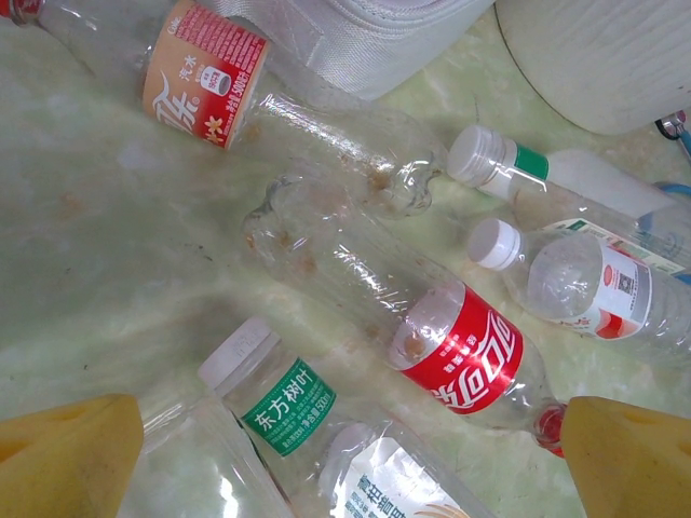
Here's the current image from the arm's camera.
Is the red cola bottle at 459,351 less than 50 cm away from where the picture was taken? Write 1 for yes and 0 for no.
1
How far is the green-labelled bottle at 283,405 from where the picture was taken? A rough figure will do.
Approx. 19 cm
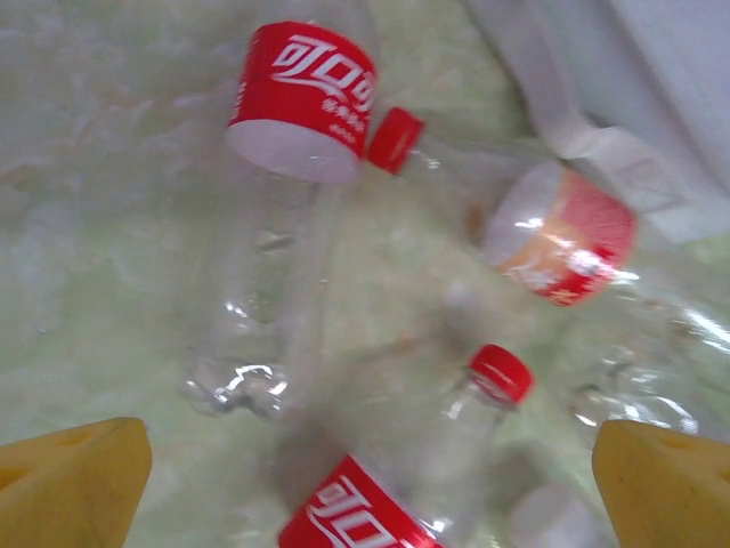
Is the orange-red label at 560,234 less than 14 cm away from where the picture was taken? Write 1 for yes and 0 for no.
0
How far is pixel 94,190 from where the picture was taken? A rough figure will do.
Approx. 21 cm
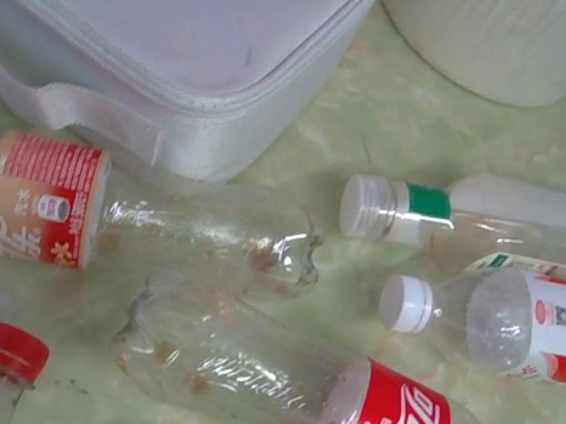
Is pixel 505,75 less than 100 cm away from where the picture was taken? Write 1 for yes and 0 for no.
1
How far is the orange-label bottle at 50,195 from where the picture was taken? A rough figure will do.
Approx. 25 cm
